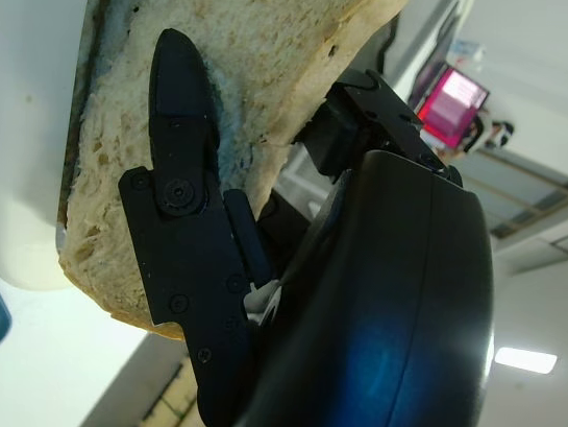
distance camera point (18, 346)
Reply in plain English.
The depth of point (18, 346) is 12.9 inches.
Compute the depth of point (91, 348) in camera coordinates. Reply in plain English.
Looking through the camera, point (91, 348) is about 17.6 inches away.
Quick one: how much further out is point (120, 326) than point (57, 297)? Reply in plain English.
Along the optical axis, point (120, 326) is offset behind point (57, 297) by 5.7 inches.
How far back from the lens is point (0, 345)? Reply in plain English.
In this image, the depth of point (0, 345) is roughly 12.1 inches.
